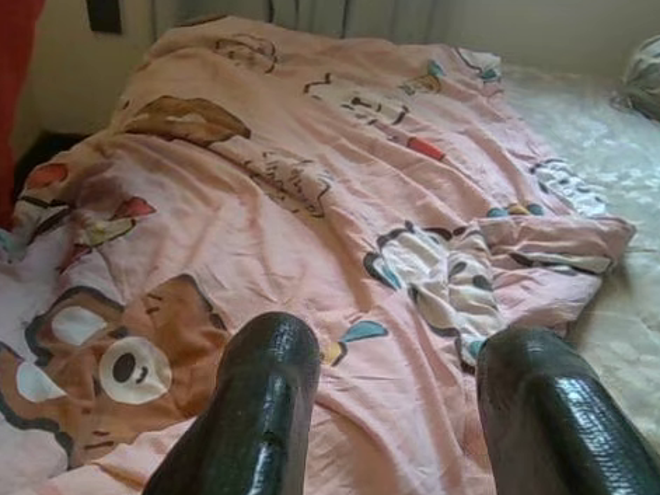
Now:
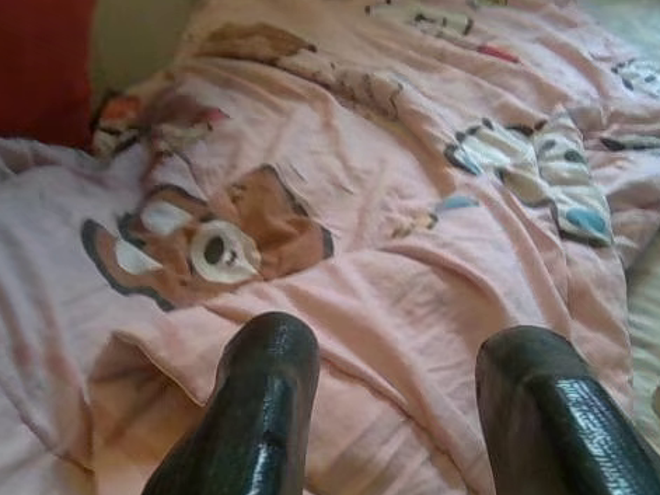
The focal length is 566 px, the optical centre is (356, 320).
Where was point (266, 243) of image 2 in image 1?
[180, 358]
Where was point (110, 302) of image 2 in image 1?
[2, 442]
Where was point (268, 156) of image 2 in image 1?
[190, 257]
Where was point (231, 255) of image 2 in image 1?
[142, 372]
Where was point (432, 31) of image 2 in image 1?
[366, 117]
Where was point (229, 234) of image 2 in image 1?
[141, 350]
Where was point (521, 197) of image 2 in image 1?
[430, 321]
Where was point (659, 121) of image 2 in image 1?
[564, 238]
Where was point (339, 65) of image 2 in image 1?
[271, 155]
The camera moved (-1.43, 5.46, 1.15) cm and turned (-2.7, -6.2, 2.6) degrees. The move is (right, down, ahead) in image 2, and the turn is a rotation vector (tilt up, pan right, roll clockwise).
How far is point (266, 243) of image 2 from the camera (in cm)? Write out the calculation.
Same point in image 1: (180, 358)
Lens distortion: small
With the camera's turn undone = (180, 358) rotated by (2.7, 6.2, -2.6) degrees = (247, 337)
Parallax in y = 337 - 243 = 94 px
Pixels from centre = 337 - 320 = 17 px
Depth = (focal length * move down - pixels from centre * move ahead) / parallax = (566 * 5.46 - 17 * 1.15) / 94 = (3090.36 - 19.55) / 94 = 3070.81 / 94 = 32.7 cm
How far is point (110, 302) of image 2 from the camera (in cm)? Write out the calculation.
Same point in image 1: (2, 442)
Lens distortion: small
With the camera's turn undone = (2, 442) rotated by (2.7, 6.2, -2.6) degrees = (90, 422)
Parallax in y = 422 - 302 = 120 px
Pixels from centre = 422 - 320 = 102 px
Depth = (focal length * move down - pixels from centre * move ahead) / parallax = (566 * 5.46 - 102 * 1.15) / 120 = (3090.36 - 117.3) / 120 = 2973.06 / 120 = 24.8 cm
